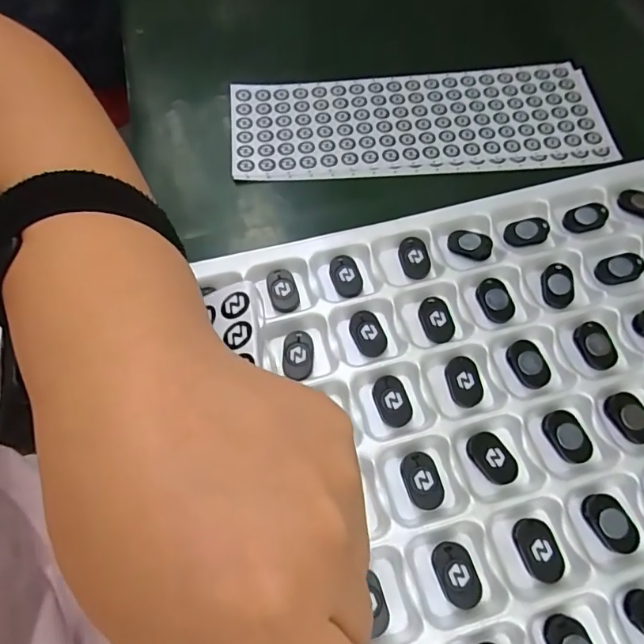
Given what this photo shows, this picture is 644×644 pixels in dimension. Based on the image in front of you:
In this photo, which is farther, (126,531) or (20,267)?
(20,267)

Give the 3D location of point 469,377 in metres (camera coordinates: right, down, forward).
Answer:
(0.084, 0.032, 0.283)

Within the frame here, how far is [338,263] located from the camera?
32.2 centimetres

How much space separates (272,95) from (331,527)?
1.313 ft

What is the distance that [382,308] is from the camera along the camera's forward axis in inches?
12.19

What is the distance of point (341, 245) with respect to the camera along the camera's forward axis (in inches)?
12.91

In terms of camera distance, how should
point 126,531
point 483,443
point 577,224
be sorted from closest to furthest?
point 126,531
point 483,443
point 577,224

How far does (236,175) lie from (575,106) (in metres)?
0.288

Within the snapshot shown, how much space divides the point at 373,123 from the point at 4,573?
38.3 cm

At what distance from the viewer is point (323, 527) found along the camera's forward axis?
4.60 inches

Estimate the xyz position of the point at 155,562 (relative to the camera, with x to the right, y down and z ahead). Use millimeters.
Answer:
(-36, 52, 108)

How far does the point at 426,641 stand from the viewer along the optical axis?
22.2 centimetres

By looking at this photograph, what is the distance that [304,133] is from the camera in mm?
410

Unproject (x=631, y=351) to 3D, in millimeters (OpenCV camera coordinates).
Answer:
(182, 17, 291)

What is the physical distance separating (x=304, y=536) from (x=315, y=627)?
0.018 m

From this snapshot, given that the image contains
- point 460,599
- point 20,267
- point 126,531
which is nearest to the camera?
point 126,531

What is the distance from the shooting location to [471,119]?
0.414 metres

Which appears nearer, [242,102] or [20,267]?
[20,267]

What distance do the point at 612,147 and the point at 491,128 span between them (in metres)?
0.095

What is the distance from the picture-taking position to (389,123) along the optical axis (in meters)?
0.413

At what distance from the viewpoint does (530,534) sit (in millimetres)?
244

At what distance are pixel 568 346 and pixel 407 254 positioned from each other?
0.370ft

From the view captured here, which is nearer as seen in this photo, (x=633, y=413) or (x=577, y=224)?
(x=633, y=413)
